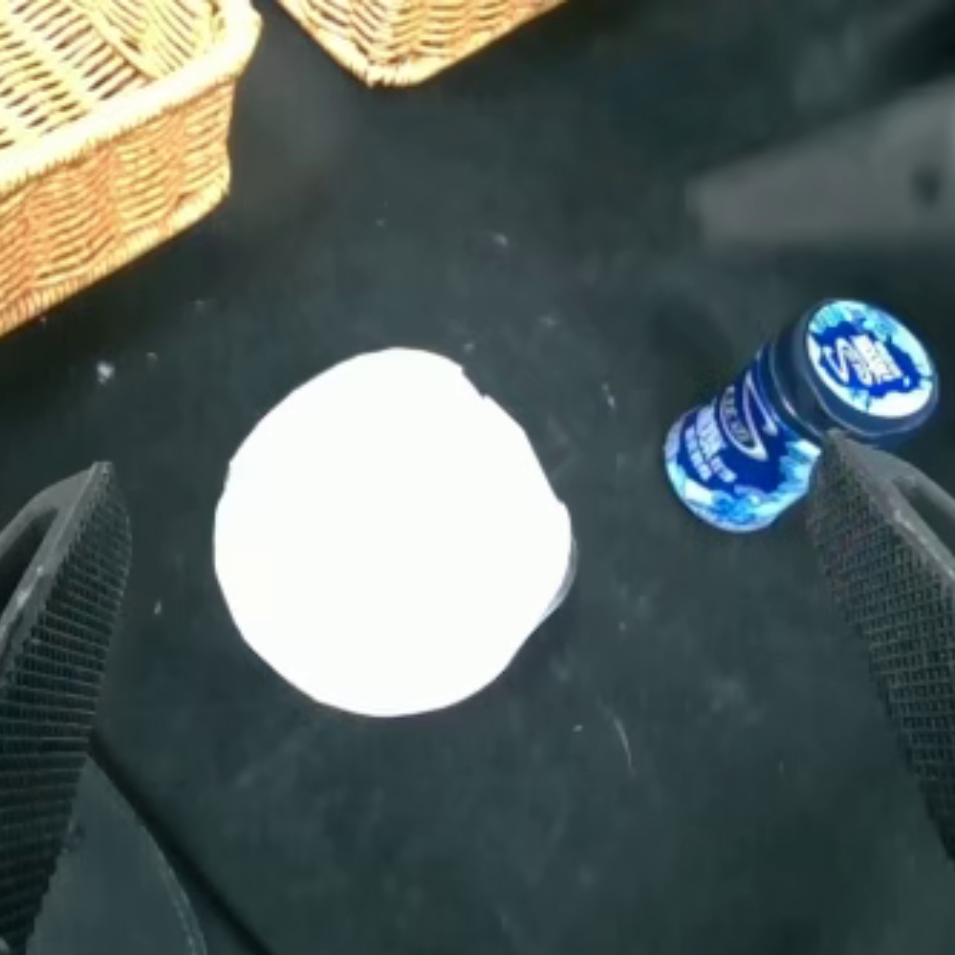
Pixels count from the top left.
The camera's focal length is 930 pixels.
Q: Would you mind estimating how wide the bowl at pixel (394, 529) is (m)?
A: 0.102 metres
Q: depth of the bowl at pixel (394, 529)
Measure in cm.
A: 26.8 centimetres
